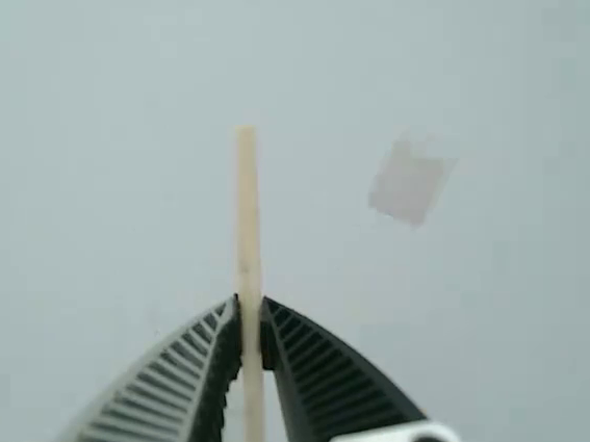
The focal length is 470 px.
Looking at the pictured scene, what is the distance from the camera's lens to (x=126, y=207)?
0.378m

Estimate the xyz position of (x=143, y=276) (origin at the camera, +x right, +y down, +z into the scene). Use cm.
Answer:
(-12.9, 4.7, 39.8)

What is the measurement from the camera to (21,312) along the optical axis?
0.390 m

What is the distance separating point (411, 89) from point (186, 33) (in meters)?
0.182

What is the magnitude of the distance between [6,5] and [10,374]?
0.298 meters

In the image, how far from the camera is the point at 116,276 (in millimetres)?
394

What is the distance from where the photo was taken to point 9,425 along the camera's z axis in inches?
16.56

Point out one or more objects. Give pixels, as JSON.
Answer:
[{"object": "single chopstick", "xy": [245, 214]}]

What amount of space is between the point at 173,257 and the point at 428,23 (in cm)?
28.1

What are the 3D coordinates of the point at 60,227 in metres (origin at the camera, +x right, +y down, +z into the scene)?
(-0.186, 0.005, 0.374)

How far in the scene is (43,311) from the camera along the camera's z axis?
393 millimetres

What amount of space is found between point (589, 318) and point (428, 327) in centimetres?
16.7

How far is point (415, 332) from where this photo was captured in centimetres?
45.5

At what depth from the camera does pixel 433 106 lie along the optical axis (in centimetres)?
39.5

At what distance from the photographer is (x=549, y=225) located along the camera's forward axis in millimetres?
441
